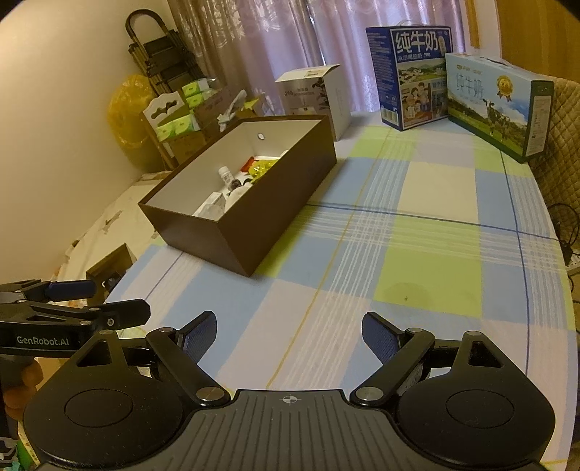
camera range to point 478,130:
50 cm
closer: point 302,20 or point 340,272:
point 340,272
greater camera distance (point 381,181, point 303,27):
point 303,27
range to point 333,104:
58 cm
